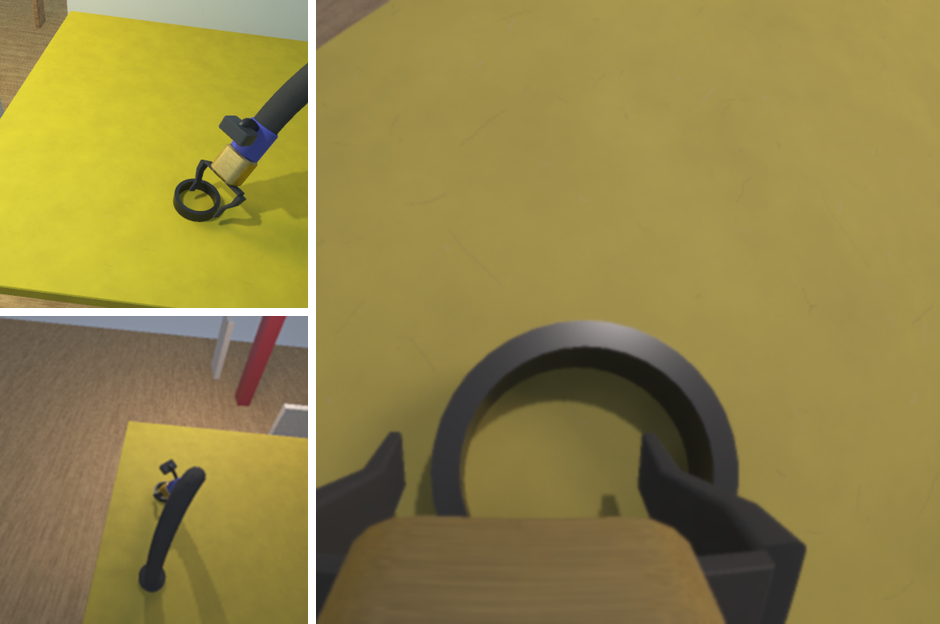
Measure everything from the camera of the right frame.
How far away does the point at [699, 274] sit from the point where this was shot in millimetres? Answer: 223
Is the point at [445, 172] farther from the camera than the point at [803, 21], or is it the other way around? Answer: point at [803, 21]
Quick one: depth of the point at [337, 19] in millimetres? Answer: 1372
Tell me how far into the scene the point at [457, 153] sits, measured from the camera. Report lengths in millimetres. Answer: 221
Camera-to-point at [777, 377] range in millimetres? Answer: 214
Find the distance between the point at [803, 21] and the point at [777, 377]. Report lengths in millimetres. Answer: 221
